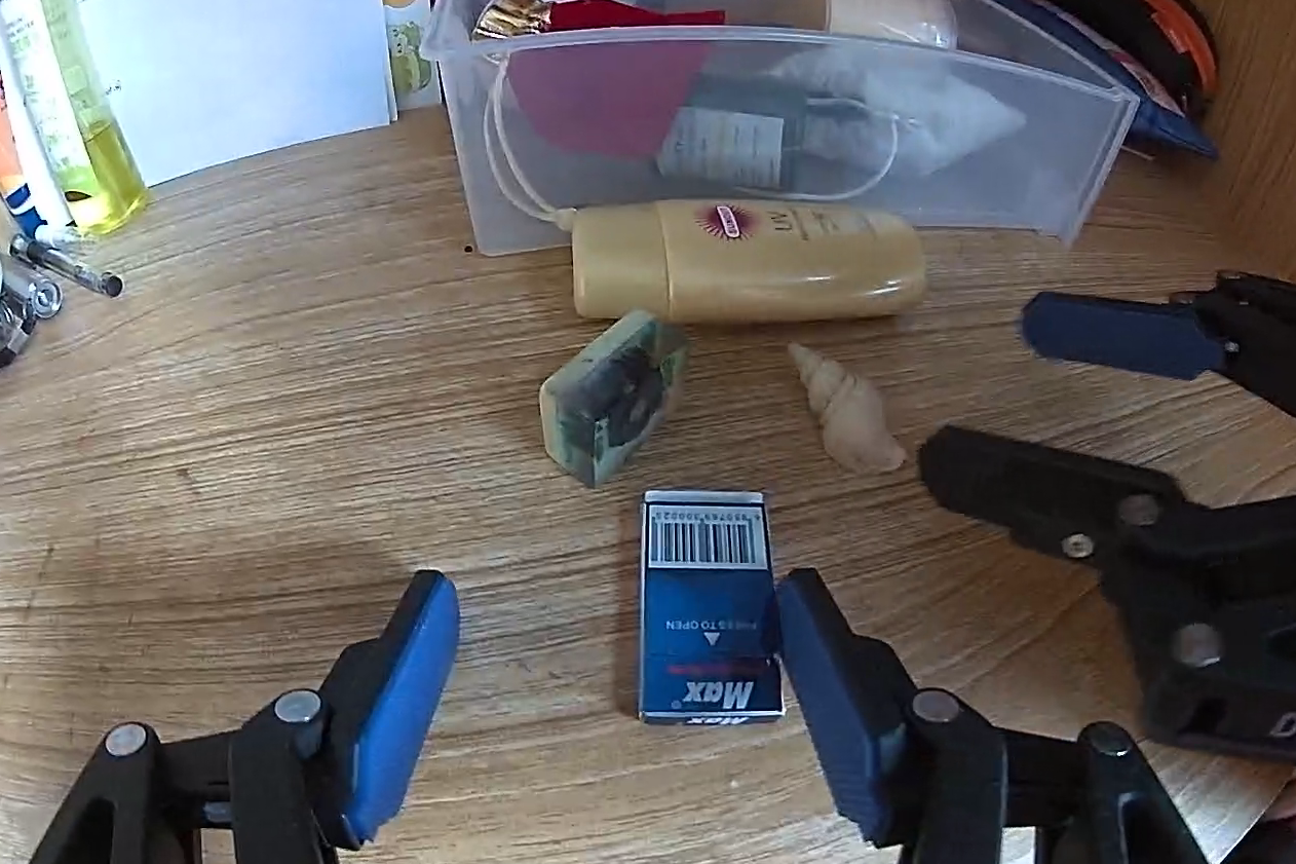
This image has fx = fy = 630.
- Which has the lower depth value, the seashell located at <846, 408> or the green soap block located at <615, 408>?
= green soap block
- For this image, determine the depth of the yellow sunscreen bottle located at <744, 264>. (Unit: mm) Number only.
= 160
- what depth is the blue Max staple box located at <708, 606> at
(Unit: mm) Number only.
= 118
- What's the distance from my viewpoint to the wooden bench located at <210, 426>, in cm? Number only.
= 15.2
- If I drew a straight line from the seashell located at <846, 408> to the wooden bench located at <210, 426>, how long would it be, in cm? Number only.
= 17.5
